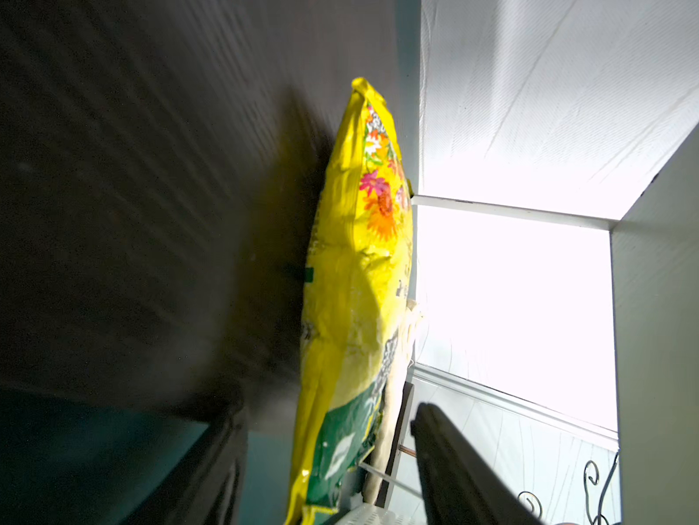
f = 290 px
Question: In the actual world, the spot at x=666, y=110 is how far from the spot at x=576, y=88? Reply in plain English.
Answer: The spot at x=666, y=110 and the spot at x=576, y=88 sit about 7.1 cm from each other.

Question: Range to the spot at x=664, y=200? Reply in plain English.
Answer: Along the camera's viewing axis, the spot at x=664, y=200 is 18.5 cm out.

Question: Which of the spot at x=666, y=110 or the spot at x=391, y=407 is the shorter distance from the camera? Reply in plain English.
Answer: Of the spot at x=666, y=110 and the spot at x=391, y=407, the camera is closer to the spot at x=666, y=110.

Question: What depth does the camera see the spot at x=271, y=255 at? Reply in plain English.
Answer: Judging by eye, the spot at x=271, y=255 is 10.0 cm from the camera.

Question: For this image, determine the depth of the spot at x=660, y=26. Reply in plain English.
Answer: The z-distance from the camera to the spot at x=660, y=26 is 22.5 cm.

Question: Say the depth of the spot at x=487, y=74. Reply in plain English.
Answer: The spot at x=487, y=74 has a depth from the camera of 28.0 cm.

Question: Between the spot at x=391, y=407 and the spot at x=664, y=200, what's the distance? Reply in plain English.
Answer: Taking depth into account, the spot at x=391, y=407 and the spot at x=664, y=200 are 31.0 cm apart.

